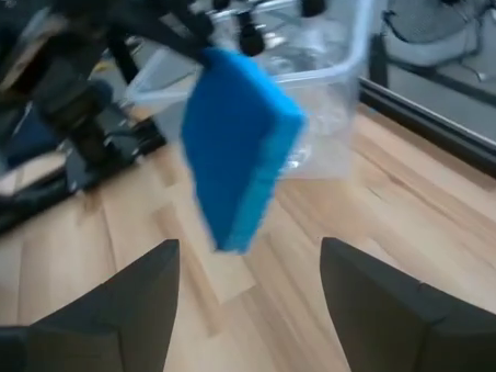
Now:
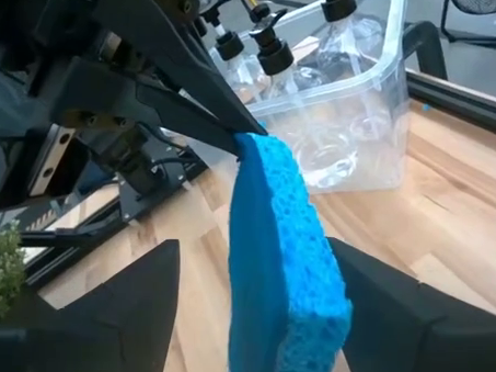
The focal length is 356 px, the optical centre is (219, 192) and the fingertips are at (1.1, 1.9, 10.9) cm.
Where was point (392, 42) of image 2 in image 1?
[358, 43]
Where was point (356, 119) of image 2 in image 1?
[314, 111]
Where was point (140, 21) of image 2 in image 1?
out of view
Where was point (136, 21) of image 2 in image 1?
out of view
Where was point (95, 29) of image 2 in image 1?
out of view
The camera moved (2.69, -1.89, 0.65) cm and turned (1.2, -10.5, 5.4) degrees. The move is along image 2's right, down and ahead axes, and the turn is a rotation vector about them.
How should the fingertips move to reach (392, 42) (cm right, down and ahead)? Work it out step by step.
In image 1: (358, 43)
Lens distortion: small
With the camera's turn undone = (358, 43) rotated by (-1.2, 10.5, -5.4) degrees = (422, 22)
Shift in x = 422 - 392 = 30 px
Pixels from centre = 422 - 219 = 203 px
Depth = (focal length * move right - pixels from centre * move ahead) / shift = (356 * 2.69 - 203 * 0.65) / 30 = (957.64 - 131.95) / 30 = 825.69 / 30 = 27.5 cm
Right of the camera ~ 13.5 cm
Down from the camera ~ -11.7 cm
From the fingertips = (right, down, depth) - fingertips = (13.5, -11.7, 27.5) - (1.1, 1.9, 10.9) = (12.4, -13.6, 16.6) cm
Between the fingers? no
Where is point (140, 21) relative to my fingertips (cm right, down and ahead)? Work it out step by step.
In image 1: out of view, so can't triangulate
Depth by eye ~ 12.8 cm
Right of the camera = (x - centre x) * depth / focal length = (140 - 219) * 12.8 / 356 = -2.8 cm
Down from the camera = (y - centre y) * depth / focal length = (21 - 192) * 12.8 / 356 = -6.1 cm
From the fingertips = (right, down, depth) - fingertips = (-2.8, -6.1, 12.8) - (1.1, 1.9, 10.9) = (-3.9, -8.0, 1.9) cm
Between the fingers? no
